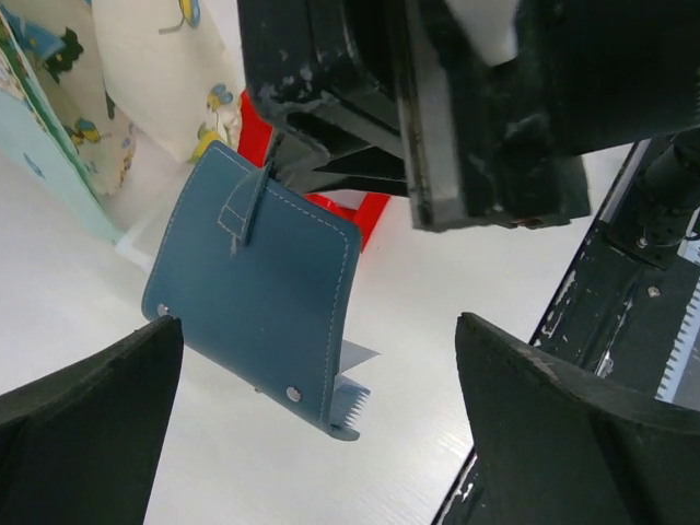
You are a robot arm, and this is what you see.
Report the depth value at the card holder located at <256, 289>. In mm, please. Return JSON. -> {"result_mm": 163}
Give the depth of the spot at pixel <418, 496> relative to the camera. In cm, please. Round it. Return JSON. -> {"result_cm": 39}
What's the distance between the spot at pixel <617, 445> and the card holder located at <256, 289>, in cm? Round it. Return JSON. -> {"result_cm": 12}
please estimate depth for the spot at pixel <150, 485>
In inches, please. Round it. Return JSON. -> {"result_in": 5}
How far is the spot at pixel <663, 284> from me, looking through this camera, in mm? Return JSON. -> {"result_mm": 501}
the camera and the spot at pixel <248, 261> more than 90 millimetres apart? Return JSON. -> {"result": true}
